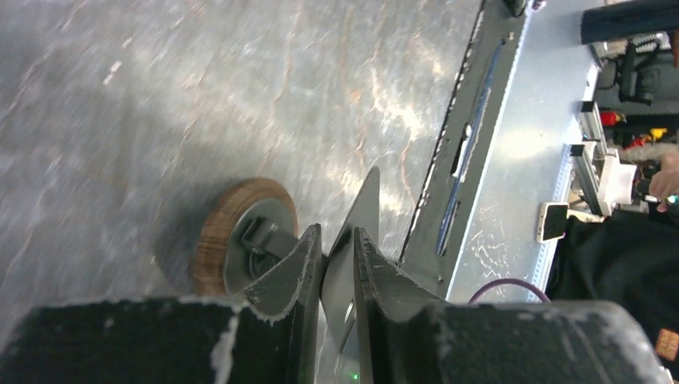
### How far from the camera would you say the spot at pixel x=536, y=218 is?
~0.665 m

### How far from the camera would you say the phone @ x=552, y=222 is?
~0.693 m

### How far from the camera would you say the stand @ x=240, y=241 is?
~0.205 m

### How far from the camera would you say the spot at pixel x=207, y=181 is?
~0.213 m

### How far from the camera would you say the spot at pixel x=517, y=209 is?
~0.586 m

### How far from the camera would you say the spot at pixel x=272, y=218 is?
~0.222 m

